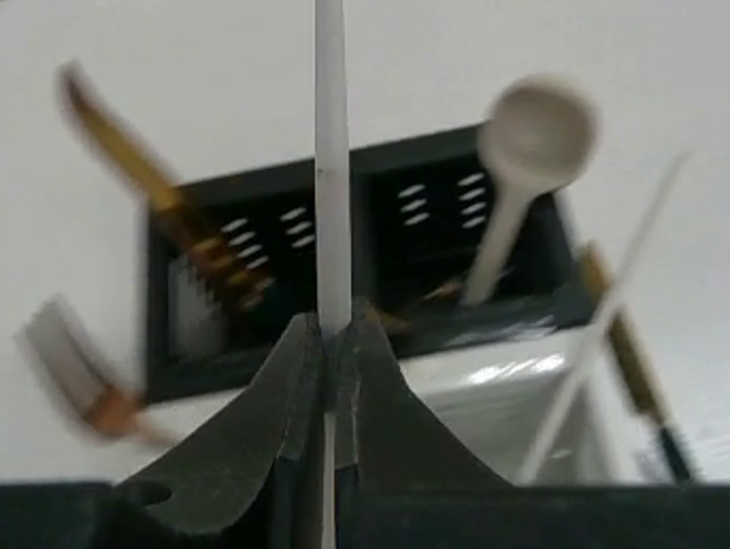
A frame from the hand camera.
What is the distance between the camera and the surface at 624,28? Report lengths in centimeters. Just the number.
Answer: 55.8
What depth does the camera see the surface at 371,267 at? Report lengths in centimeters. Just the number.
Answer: 37.7
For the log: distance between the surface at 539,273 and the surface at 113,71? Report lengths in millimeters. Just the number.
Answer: 392
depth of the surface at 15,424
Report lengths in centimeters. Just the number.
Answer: 48.9
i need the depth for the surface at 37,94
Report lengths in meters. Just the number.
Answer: 0.613
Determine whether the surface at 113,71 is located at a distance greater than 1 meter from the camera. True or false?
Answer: false
